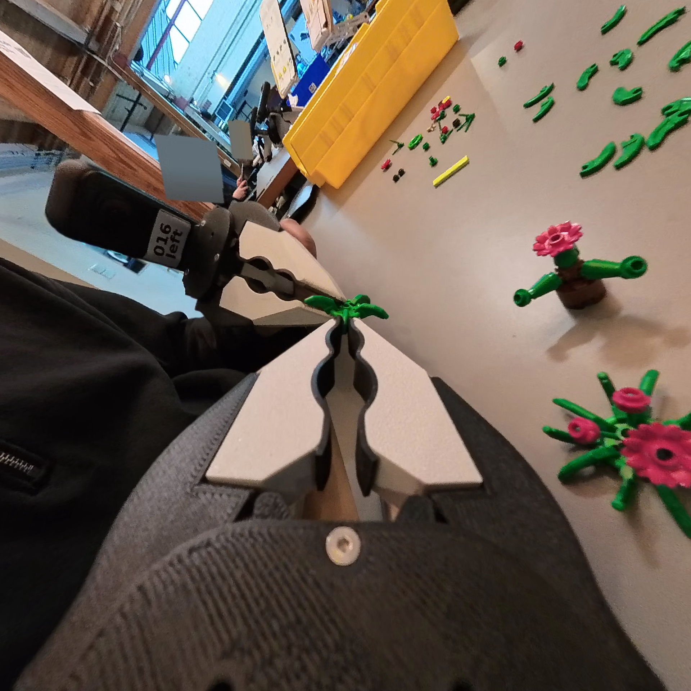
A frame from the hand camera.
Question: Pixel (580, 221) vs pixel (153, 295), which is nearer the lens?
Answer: Pixel (580, 221).

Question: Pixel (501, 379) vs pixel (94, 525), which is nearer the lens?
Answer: Pixel (501, 379).

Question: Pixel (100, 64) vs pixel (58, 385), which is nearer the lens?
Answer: Pixel (58, 385).

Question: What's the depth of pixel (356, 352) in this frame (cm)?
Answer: Approx. 12.8 centimeters.

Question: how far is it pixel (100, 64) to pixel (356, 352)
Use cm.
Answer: Approx. 694.8 centimeters.

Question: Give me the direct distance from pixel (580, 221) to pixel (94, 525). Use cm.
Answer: Approx. 31.5 centimeters.

